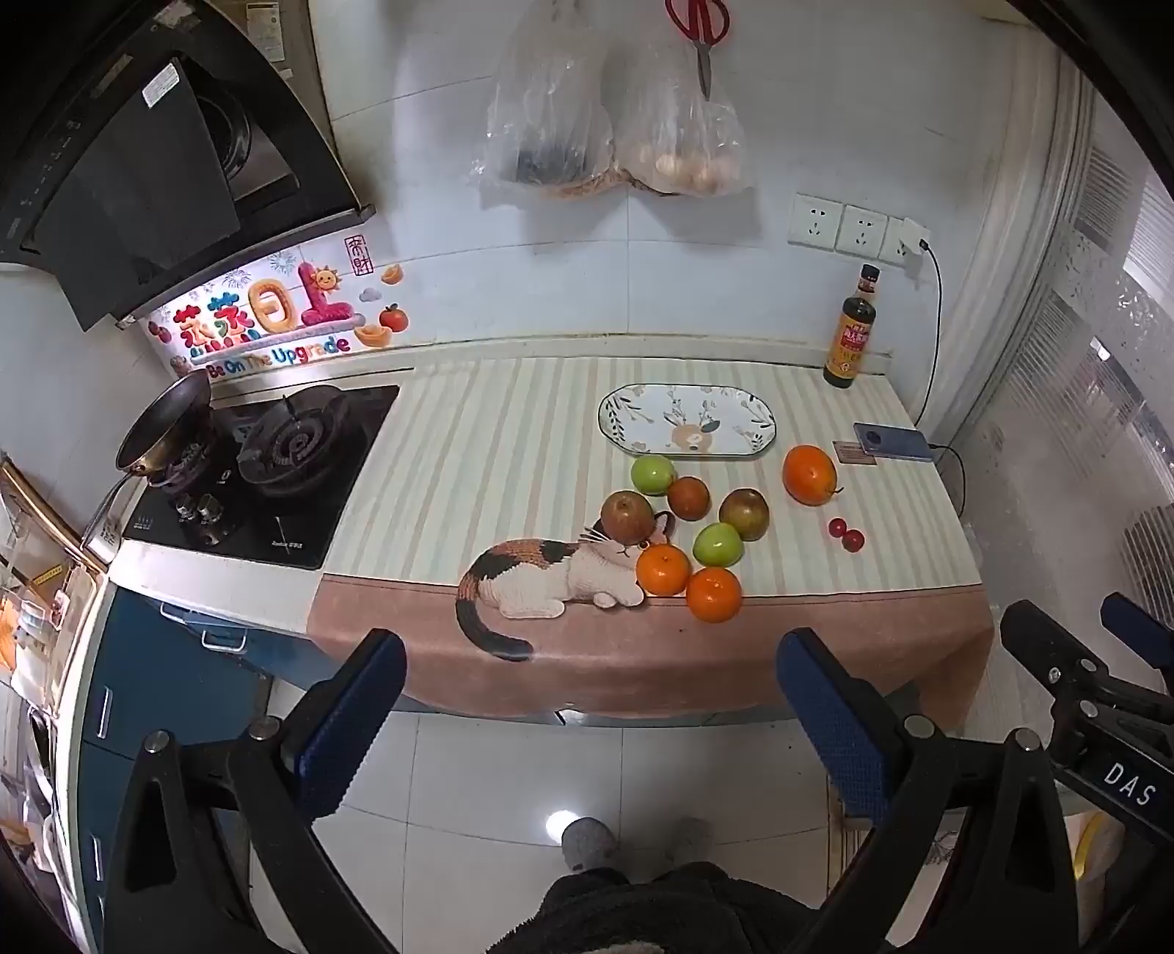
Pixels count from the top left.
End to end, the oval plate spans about 29 centimetres.
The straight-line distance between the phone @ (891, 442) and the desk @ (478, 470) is 70 centimetres.
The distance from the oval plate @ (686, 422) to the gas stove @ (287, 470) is 68 centimetres.
